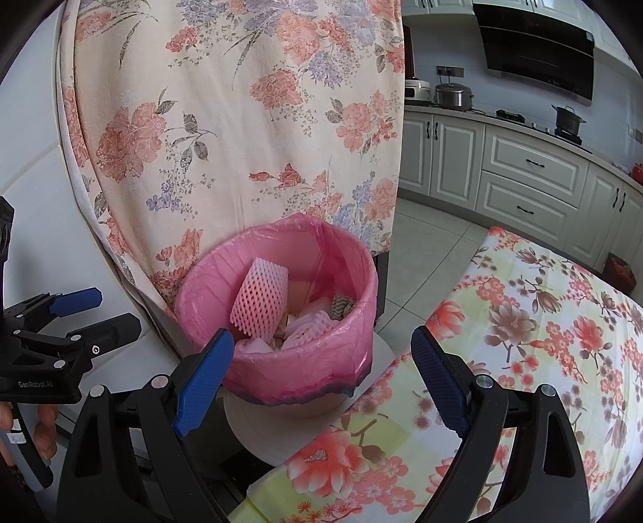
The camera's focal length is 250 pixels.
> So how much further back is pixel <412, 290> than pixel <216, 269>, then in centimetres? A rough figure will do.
My estimate is 82 centimetres.
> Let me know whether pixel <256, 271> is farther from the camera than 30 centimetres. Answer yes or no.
Yes.
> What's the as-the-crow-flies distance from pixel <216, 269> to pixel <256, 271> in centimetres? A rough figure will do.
Roughly 6 centimetres in a straight line.
